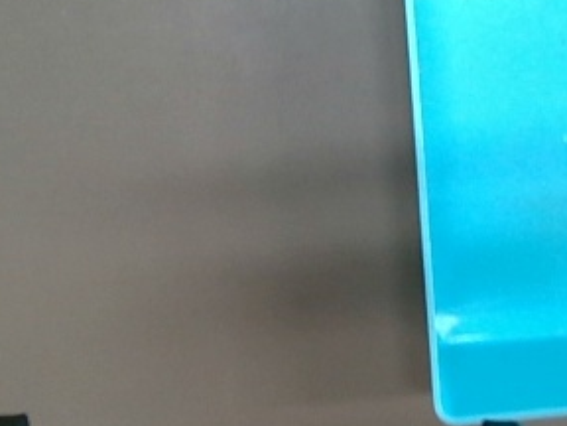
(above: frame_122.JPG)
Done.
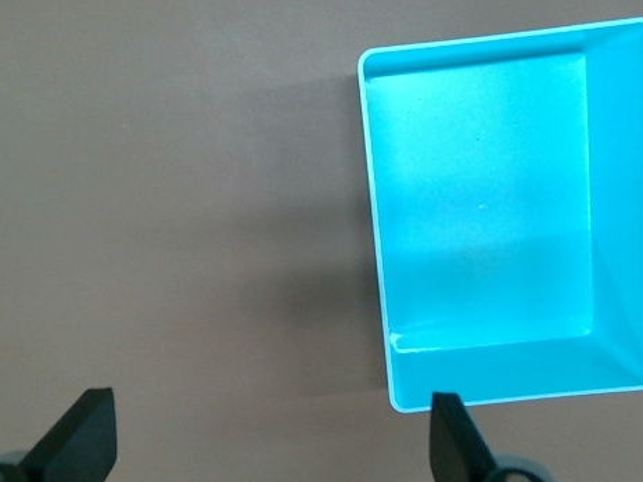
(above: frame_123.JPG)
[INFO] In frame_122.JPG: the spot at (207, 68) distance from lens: 22 in
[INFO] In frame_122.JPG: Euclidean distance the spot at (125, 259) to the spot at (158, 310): 2 in
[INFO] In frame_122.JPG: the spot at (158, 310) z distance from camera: 23 in
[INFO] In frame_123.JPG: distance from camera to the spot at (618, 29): 17 in
